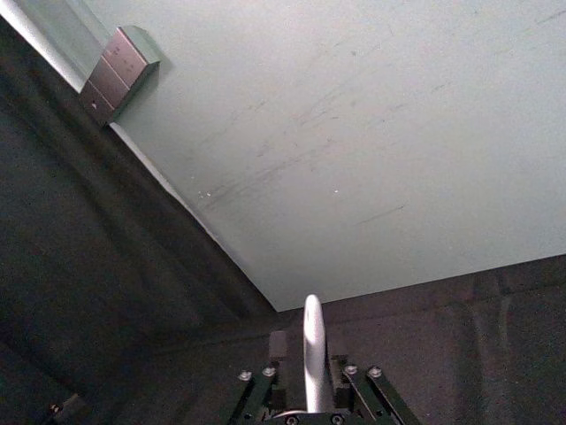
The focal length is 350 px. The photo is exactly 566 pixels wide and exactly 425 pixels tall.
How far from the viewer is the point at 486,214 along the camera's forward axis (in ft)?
2.126

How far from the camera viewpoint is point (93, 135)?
877 mm

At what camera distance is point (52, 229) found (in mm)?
830

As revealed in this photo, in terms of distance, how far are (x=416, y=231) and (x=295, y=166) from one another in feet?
0.948

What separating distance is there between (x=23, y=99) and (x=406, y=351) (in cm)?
96.8

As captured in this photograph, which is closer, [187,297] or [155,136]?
[155,136]

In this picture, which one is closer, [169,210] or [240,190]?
[240,190]

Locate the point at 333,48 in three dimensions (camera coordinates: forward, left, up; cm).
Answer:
(59.1, -8.8, 28.1)

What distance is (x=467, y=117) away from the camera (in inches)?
22.36

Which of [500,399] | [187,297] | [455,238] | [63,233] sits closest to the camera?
[500,399]

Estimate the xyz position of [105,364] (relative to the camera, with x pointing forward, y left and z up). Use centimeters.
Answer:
(86.8, 44.4, -38.0)

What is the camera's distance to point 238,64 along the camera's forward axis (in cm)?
67.7

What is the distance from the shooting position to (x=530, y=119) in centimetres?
53.5

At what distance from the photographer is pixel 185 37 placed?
688mm

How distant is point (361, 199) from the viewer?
0.737 m

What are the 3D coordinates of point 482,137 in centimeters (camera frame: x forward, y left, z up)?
(57.6, -33.3, 12.6)

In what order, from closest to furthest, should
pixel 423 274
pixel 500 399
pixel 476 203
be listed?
pixel 500 399 < pixel 476 203 < pixel 423 274

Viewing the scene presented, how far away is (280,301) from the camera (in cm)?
105.1

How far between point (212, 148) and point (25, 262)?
0.503 meters

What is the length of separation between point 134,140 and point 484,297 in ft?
2.842

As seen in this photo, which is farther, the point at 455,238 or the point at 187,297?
the point at 187,297

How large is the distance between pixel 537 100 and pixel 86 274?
99.2 cm

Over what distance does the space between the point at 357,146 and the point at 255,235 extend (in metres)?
0.387
